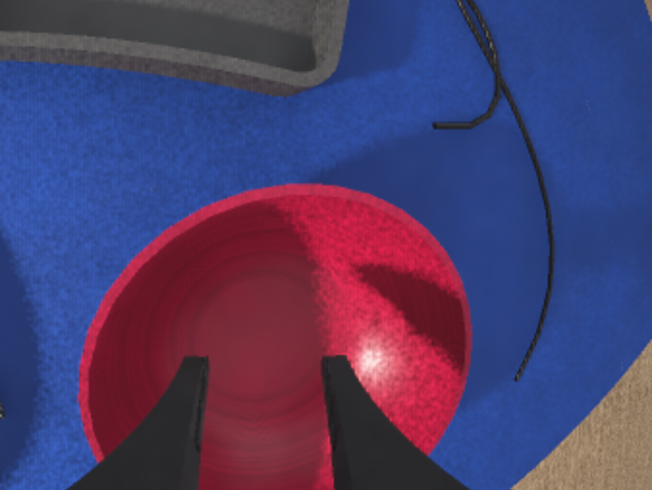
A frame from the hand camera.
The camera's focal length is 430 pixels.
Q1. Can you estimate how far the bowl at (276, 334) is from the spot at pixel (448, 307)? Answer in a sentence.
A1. The estimated distance from the bowl at (276, 334) to the spot at pixel (448, 307) is 7.4 cm.

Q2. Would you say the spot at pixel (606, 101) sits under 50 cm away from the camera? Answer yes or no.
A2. Yes.

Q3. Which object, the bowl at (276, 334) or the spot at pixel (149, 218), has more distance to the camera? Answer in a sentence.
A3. Comparing the bowl at (276, 334) with the spot at pixel (149, 218), the object at greater depth is the bowl at (276, 334).

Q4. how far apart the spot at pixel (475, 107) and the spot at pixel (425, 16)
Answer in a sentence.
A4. As the crow flies, the spot at pixel (475, 107) to the spot at pixel (425, 16) is 5.1 cm.

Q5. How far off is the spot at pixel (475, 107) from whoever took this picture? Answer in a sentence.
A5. In camera coordinates, the spot at pixel (475, 107) has a depth of 20.1 cm.

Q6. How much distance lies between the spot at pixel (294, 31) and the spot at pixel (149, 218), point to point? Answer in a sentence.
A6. In the real scene, the spot at pixel (294, 31) and the spot at pixel (149, 218) are separated by 9.6 cm, point to point.

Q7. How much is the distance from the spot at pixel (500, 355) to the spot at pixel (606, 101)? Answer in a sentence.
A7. A straight line from the spot at pixel (500, 355) to the spot at pixel (606, 101) would be 18.8 cm long.

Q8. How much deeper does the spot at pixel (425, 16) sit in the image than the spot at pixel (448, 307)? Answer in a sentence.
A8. The spot at pixel (425, 16) sits deeper in the scene than the spot at pixel (448, 307), by 2.8 cm.

